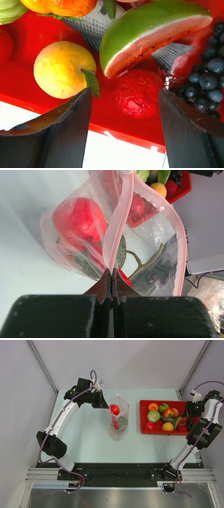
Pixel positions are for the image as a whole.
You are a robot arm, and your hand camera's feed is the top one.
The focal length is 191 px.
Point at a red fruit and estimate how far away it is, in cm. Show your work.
Position in the image: (139, 91)
Edge pixels: (132, 117), (142, 69)
Apparent size = √((142 - 132)² + (117 - 69)²) = 49 px
True size ≈ 6.2 cm
Distance from the camera = focal length · true size / apparent size = 191 · 6.2 / 49 = 24.2 cm
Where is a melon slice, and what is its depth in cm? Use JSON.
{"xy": [148, 29], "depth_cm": 19.3}
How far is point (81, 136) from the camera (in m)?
0.113
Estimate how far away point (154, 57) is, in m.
0.264
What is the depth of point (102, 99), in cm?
27.4
